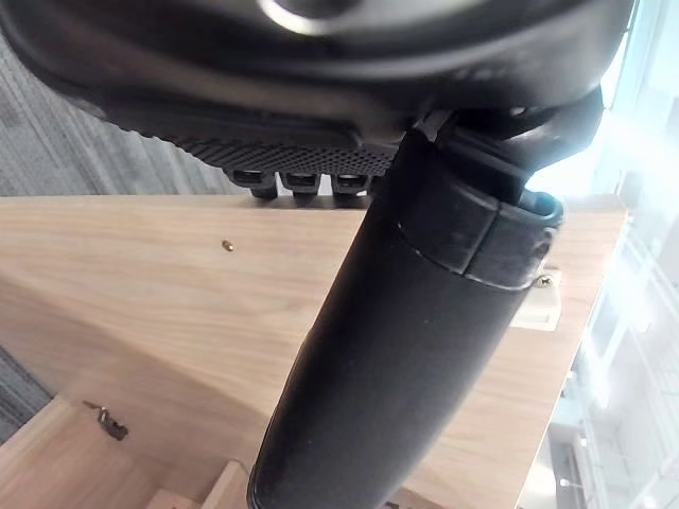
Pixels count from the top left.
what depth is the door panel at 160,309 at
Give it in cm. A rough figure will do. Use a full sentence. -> The door panel at 160,309 has a depth from the camera of 27cm.
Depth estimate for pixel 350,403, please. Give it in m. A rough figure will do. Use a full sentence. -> The camera sees pixel 350,403 at a depth of 0.07m.
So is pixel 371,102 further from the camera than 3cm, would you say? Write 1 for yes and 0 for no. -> 1
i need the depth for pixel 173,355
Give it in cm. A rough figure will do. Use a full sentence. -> The distance between the lens and pixel 173,355 is 32cm.
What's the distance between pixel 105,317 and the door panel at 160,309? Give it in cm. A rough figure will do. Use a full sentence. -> Pixel 105,317 and the door panel at 160,309 are 9cm apart.
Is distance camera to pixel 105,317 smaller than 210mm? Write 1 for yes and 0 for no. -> 0
